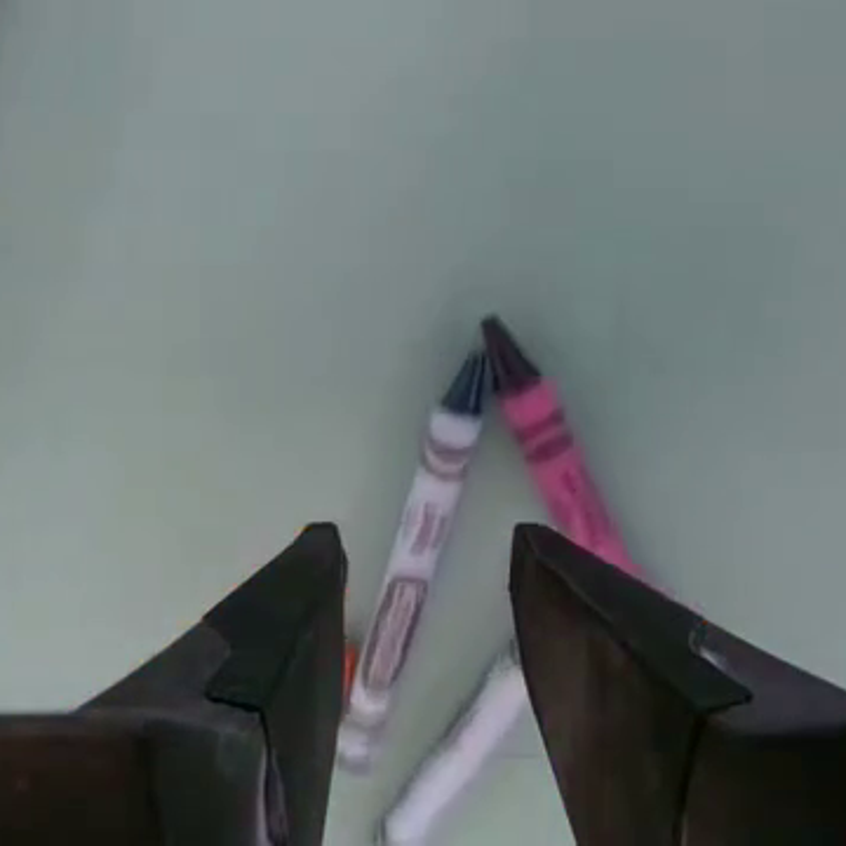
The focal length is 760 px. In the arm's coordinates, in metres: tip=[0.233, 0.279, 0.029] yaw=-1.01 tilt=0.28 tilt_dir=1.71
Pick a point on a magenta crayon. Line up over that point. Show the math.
Magenta crayon: pixel (525, 391)
Going straight down, the gripper lands at: (463, 482)
Error right in the image: about 0.012 m
Error up in the image: about 0.019 m
Image right, in the arm's axes = (cos(yaw), sin(yaw)) = (cos(-1.01), sin(-1.01)) = (0.532, -0.847)
Image up, in the arm's axes = (-sin(yaw), cos(yaw)) = (0.847, 0.532)
Move = error right * image right + error up * image up = 0.012 * (0.532, -0.847) + 0.019 * (0.847, 0.532) = (0.022, 0.000) m
New position = tip + move = (0.233, 0.279) + (0.022, 0.000) = (0.255, 0.279) m
Distance to move = sqrt(0.022^2 + 0.000^2) = 0.022 m
Already lined up (within 0.02 m)? 0.022 >= 0.02, so no
